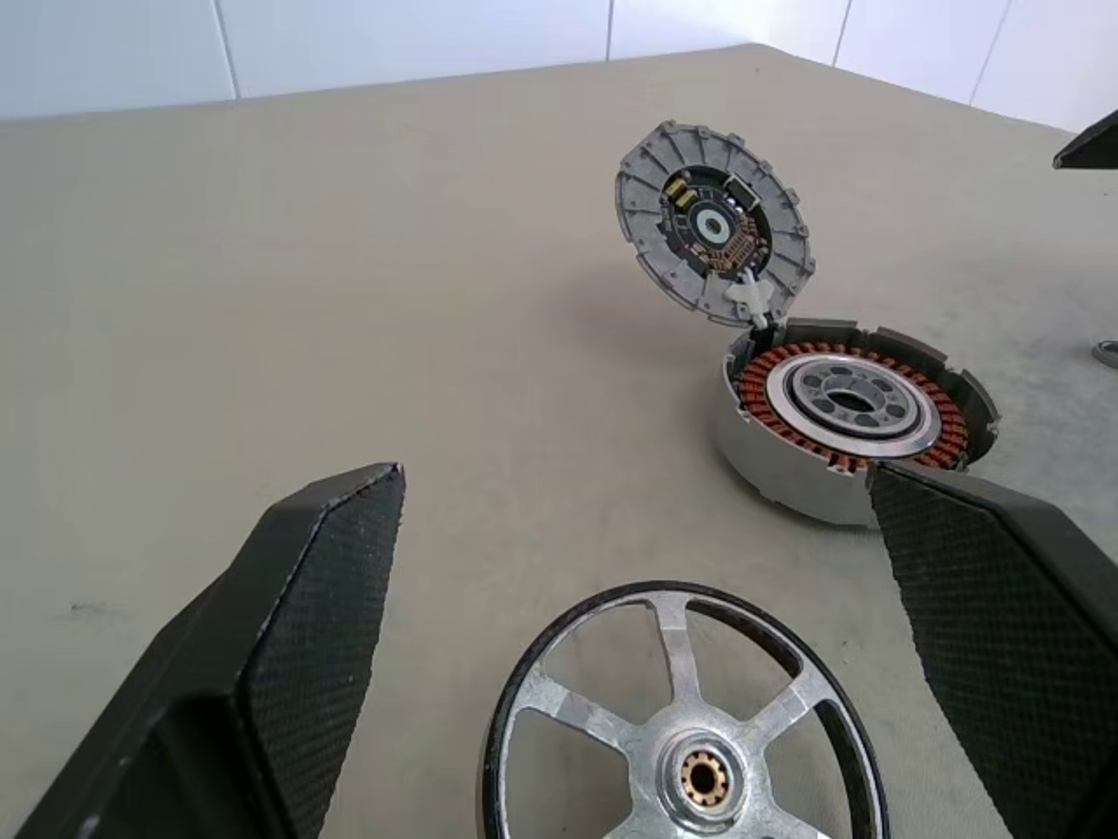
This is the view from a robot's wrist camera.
Sorting objects by depth in ascending order, with depth measured from the camera, which comes last, the lid or the silver dark-rimmed spoked rotor?
a) the silver dark-rimmed spoked rotor
b) the lid
Answer:
b) the lid
Which of the lid or the silver dark-rimmed spoked rotor could a straight wire from the camera reach only using the longer length?
a) the lid
b) the silver dark-rimmed spoked rotor
Answer:
a) the lid
